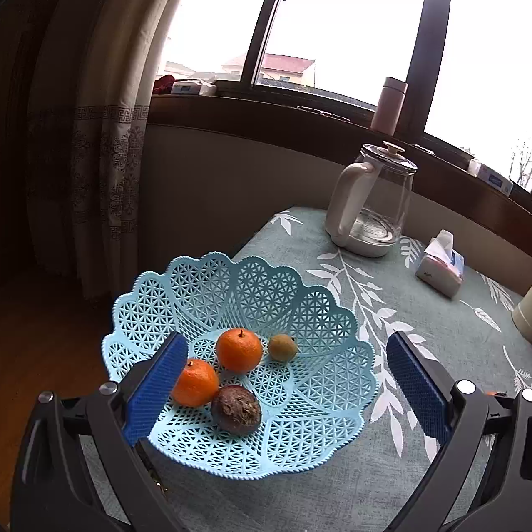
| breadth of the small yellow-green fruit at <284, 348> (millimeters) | 26 |
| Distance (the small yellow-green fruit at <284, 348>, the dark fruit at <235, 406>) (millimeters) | 82 |
